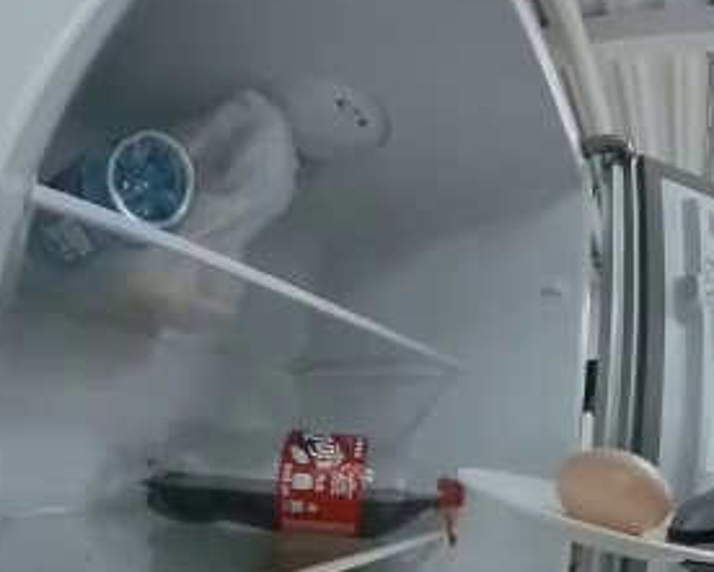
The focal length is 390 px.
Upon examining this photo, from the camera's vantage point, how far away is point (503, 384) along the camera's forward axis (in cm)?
39.9

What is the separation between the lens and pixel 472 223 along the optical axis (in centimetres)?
51.3

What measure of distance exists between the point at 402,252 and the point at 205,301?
0.956ft

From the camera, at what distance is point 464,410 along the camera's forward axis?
417 mm

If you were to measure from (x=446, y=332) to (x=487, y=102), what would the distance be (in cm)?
25.5

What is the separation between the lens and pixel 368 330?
33.1 cm

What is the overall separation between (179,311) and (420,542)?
322 mm

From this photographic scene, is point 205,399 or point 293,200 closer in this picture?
point 205,399

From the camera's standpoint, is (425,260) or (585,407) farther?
(425,260)

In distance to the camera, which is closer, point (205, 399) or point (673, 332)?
point (673, 332)

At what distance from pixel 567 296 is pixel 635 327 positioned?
0.08 meters

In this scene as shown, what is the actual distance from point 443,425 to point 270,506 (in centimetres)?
21.2

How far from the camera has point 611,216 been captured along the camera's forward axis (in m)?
0.40

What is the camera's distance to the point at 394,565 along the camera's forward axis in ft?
1.31

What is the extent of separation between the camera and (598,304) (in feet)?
1.20

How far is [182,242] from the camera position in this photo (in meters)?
0.23

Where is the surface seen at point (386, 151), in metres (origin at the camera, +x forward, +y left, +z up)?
(0.452, -0.027, 0.146)

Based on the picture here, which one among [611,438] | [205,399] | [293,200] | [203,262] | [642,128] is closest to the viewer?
[203,262]

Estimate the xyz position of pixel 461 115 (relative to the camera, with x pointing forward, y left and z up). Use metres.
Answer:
(0.384, -0.090, 0.168)

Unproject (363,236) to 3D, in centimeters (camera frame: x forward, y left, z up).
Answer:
(63.0, -0.9, 7.3)

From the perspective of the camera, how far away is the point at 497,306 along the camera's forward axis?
0.44 metres

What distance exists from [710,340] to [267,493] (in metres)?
0.45

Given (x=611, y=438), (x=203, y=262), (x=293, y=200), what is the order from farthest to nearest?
(x=293, y=200) > (x=611, y=438) > (x=203, y=262)
